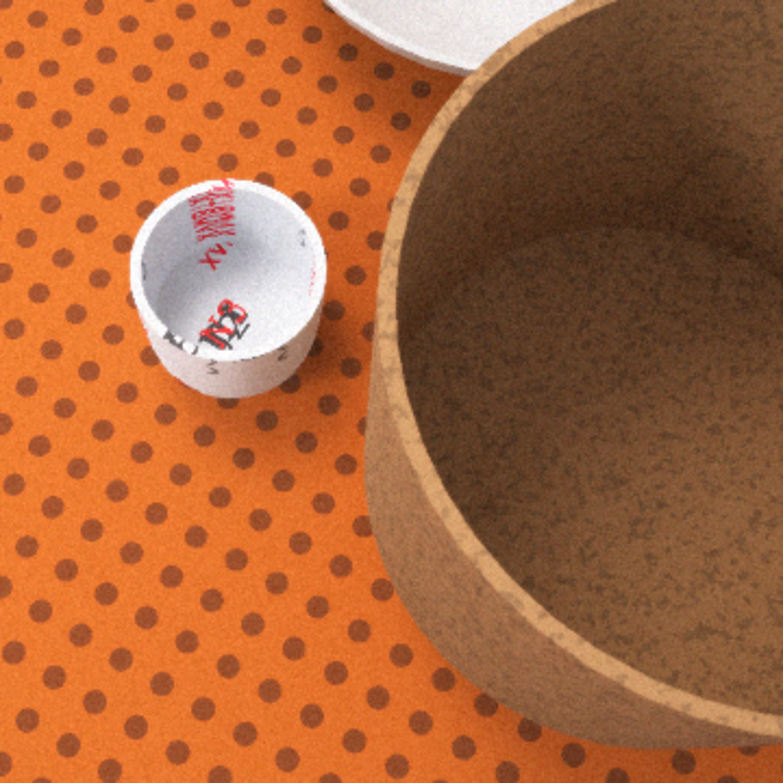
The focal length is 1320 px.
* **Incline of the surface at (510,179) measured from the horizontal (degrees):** 88°
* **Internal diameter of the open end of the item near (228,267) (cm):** 5.7 centimeters
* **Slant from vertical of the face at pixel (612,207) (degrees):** 2°
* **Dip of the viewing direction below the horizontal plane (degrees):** 71°
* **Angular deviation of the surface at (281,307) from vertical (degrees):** 90°
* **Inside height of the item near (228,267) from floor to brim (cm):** 4.0 centimeters
